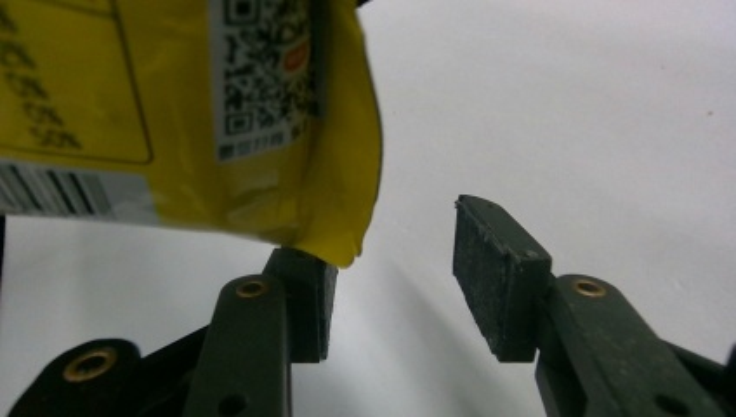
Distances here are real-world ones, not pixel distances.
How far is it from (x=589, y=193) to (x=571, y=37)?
141 millimetres

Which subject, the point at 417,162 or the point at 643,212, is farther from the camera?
the point at 417,162

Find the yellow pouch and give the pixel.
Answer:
(172,112)

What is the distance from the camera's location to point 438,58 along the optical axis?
10.25 inches

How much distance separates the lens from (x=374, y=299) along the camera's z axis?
144mm

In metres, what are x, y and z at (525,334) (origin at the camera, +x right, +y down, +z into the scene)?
(0.031, 0.025, 0.074)

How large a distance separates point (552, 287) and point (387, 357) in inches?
2.88

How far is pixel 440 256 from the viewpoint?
0.493 ft

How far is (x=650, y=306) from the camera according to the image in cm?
11.9

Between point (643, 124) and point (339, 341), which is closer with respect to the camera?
point (339, 341)

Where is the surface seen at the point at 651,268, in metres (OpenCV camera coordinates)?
(0.097, 0.021, 0.127)

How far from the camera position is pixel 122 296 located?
174 millimetres

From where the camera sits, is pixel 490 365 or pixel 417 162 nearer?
pixel 490 365

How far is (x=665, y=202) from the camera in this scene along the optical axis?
0.144 m

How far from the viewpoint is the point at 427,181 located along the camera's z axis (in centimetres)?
18.1

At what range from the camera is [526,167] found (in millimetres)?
172

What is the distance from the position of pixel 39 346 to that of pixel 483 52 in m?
0.290

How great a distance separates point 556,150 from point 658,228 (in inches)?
2.16
